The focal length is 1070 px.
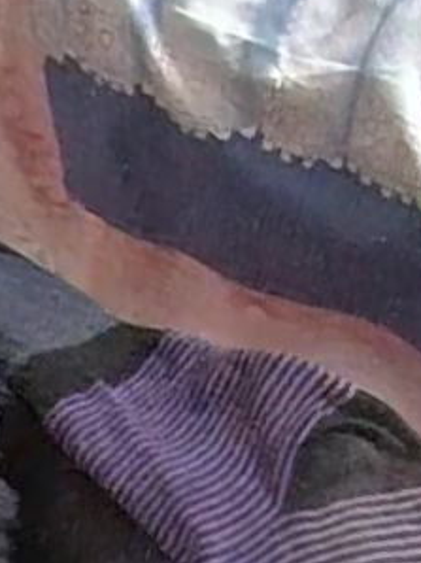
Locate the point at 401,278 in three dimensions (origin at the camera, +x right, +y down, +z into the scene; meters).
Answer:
(0.115, -0.002, 0.642)

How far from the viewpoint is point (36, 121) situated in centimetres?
77.0

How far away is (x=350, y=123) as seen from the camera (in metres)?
0.609

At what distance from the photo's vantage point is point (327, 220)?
0.653m

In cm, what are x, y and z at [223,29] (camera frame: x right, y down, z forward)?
(0.9, -14.8, 64.7)

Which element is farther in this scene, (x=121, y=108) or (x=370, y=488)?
(x=121, y=108)

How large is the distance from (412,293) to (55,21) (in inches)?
11.12

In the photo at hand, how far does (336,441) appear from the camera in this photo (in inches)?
13.32

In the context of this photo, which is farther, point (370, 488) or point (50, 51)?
point (50, 51)

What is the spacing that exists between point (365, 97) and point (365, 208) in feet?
0.226

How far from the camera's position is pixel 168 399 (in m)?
0.360

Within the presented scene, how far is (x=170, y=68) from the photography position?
0.660 m

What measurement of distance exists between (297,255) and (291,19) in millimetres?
144

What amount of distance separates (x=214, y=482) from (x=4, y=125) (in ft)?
1.764

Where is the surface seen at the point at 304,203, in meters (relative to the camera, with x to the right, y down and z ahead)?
(0.058, -0.047, 0.656)

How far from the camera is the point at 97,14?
67.4cm

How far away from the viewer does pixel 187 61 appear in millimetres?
655

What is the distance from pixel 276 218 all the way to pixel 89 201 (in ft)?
0.513

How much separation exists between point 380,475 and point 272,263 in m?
0.374

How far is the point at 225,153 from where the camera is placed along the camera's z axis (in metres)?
0.670
